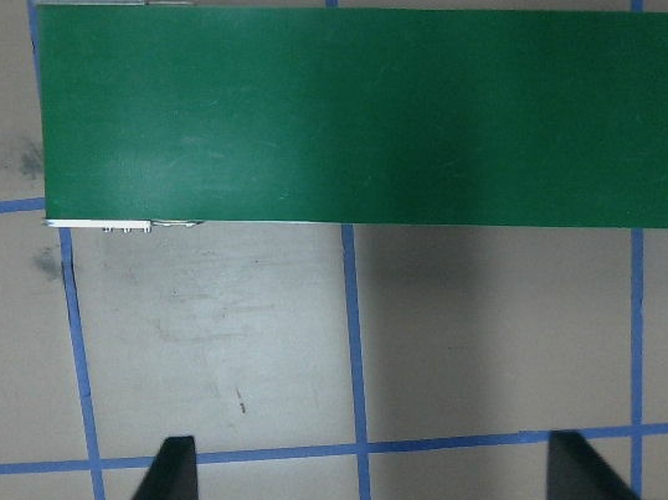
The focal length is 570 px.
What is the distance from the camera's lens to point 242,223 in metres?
0.485

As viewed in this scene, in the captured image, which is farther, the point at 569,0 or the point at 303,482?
the point at 303,482

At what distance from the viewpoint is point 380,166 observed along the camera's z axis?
16.04 inches

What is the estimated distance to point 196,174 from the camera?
408 millimetres

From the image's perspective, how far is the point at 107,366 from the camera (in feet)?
1.653

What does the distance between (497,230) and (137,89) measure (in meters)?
0.304

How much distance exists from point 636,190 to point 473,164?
117 mm

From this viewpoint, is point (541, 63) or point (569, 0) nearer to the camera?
point (541, 63)

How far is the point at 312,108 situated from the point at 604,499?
33.0 centimetres

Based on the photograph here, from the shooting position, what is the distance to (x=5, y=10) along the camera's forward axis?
1.512ft

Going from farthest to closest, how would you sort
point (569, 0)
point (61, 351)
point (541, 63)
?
point (61, 351) → point (569, 0) → point (541, 63)

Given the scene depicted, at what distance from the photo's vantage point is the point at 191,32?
0.396 metres

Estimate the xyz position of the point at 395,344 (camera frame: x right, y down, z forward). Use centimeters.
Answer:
(5.3, 8.2, 49.9)

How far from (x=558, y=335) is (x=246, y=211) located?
0.288 metres

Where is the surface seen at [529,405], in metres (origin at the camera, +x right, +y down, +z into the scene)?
(0.170, 0.135, 0.507)

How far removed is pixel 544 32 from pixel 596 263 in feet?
0.659

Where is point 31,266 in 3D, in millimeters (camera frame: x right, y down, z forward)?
(-261, 14, 491)

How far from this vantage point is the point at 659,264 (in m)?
0.488

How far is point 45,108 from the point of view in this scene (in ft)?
1.316

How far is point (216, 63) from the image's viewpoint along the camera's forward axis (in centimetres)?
39.9

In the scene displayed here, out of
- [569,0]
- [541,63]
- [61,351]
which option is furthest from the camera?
[61,351]

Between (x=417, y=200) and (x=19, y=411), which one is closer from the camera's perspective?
(x=417, y=200)

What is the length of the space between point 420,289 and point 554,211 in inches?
5.19
